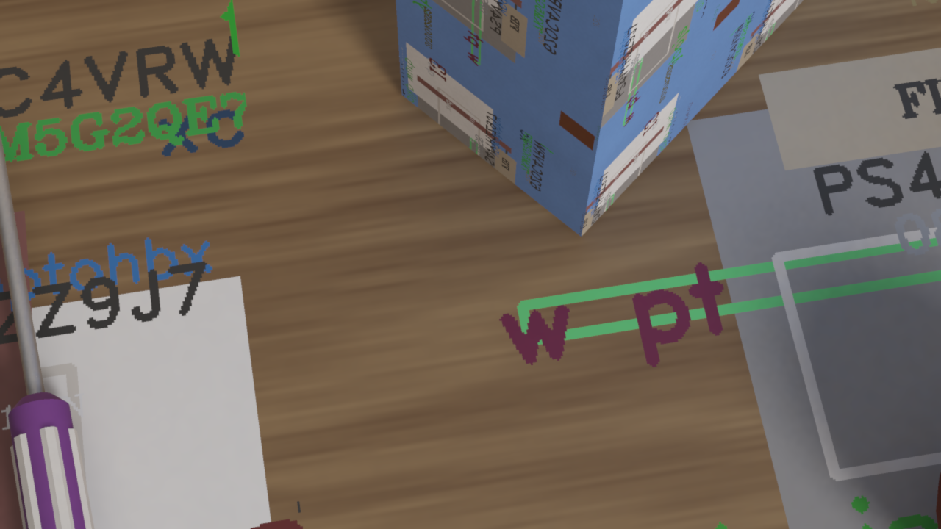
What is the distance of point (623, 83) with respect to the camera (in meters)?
0.34

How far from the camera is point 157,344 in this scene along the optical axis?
1.266ft

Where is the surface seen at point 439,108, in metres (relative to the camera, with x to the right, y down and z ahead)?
(-0.008, -0.039, 0.401)

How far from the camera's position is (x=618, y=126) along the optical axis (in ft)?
1.17

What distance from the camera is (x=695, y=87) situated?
390 mm

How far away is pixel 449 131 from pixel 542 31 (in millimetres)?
81

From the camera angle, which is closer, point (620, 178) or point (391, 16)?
point (620, 178)

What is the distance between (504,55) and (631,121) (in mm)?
33

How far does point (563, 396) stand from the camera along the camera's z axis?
1.252 feet

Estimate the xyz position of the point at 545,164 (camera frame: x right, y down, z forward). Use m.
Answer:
(0.018, -0.024, 0.380)

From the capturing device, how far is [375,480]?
0.37 meters

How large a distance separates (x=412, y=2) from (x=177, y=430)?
0.11 meters

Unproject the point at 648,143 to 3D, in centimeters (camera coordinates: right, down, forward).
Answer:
(4.3, -2.9, 39.0)

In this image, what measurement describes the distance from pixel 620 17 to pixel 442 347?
0.11m

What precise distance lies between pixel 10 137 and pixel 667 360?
175mm

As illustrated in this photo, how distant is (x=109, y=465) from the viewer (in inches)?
14.73

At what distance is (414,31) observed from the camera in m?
0.38

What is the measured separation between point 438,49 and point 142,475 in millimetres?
121

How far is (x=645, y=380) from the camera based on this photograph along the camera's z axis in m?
0.38

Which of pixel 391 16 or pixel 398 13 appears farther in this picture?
pixel 391 16
